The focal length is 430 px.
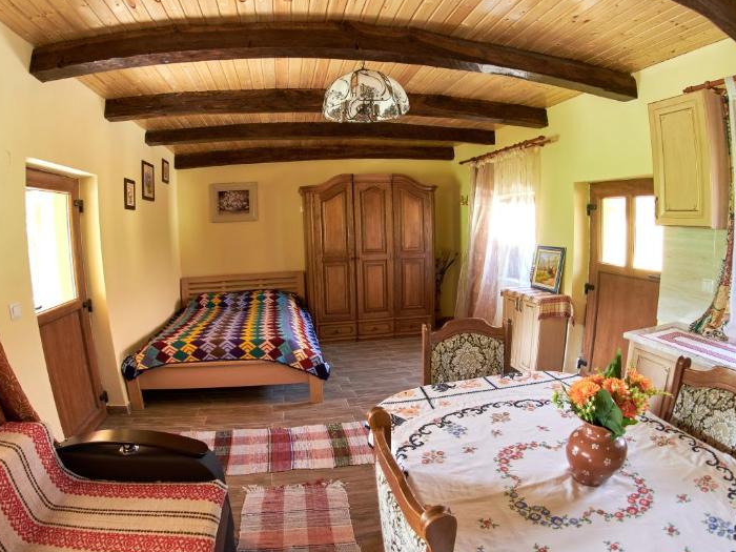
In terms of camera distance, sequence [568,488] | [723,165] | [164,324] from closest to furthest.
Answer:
[568,488] < [723,165] < [164,324]

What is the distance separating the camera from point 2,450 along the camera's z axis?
4.37 feet

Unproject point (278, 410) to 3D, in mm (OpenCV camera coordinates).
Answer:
(-696, 1030, 3217)

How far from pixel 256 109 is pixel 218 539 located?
2.66 m

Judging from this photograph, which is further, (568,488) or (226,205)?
(226,205)

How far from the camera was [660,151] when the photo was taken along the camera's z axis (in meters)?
2.52

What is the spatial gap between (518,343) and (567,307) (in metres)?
0.54

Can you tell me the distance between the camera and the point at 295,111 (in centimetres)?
305

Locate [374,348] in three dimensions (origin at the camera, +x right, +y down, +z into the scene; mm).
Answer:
(62, 813, 4783)

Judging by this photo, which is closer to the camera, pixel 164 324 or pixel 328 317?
pixel 164 324

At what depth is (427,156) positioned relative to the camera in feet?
17.7

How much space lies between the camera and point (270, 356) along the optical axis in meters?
3.23

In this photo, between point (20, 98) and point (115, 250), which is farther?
point (115, 250)

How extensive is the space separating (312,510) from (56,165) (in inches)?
93.5

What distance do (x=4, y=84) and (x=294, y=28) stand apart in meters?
1.38

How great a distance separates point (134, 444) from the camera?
1.60 m

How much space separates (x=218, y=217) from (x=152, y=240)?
1194 mm

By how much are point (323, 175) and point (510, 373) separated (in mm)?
3983

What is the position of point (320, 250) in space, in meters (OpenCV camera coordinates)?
(-0.57, -0.29, 4.94)

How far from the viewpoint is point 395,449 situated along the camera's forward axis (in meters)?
1.38

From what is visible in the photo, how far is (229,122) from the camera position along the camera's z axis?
3.83 meters

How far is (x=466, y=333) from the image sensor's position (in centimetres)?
213

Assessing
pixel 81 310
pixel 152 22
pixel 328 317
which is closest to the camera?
pixel 152 22
